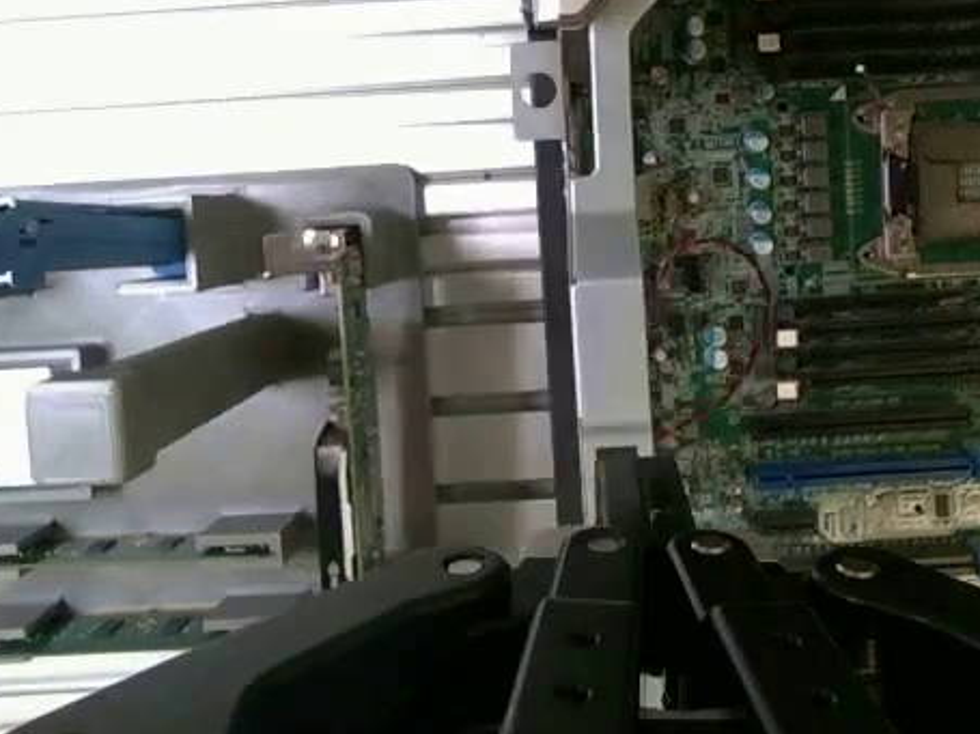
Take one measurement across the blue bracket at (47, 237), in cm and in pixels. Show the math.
Physical size ≈ 2.1 cm
Edge pixels: (47, 203), (47, 274)
Size in the image = 274 - 203 = 71 px
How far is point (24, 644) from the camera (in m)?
0.347
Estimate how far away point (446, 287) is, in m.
0.369
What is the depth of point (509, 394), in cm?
37.0
